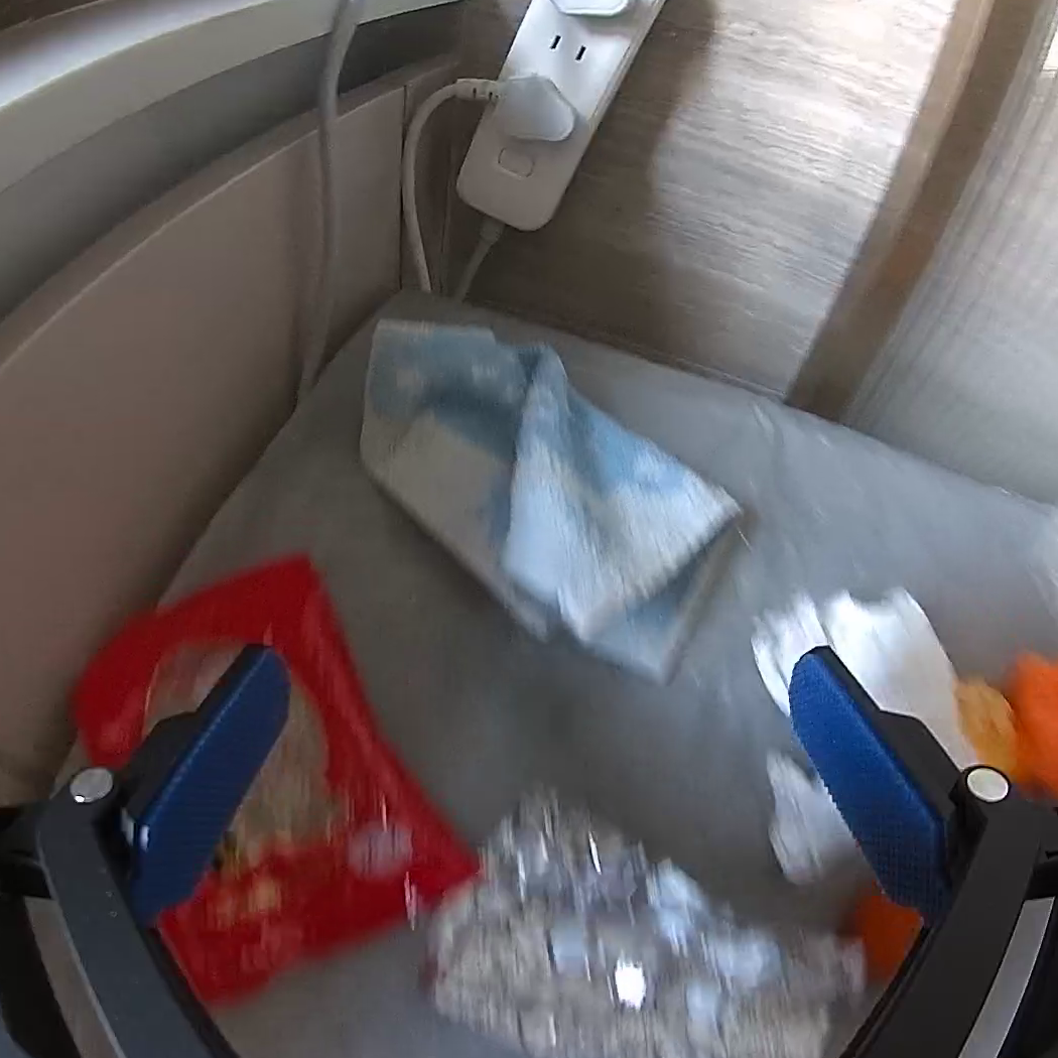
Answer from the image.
> Suppose the white power strip and the red snack packet at pixel (x=339, y=847) traded spots. Would the white power strip then be farther from the camera than the red snack packet at pixel (x=339, y=847)?
no
> Scanning the image left to right, which of the silver foil wrapper or the red snack packet at pixel (x=339, y=847) would the arm reach last?
the silver foil wrapper
> If the items were listed from top to bottom as they appear in the image, would the white power strip come before the red snack packet at pixel (x=339, y=847)?
yes
> If this image were rotated a full 360 degrees, on which side of the white power strip would the red snack packet at pixel (x=339, y=847) be, right or left?
left
> After a quarter turn clockwise of the image, which of the red snack packet at pixel (x=339, y=847) or the white power strip lies closer to the left edge?
the red snack packet
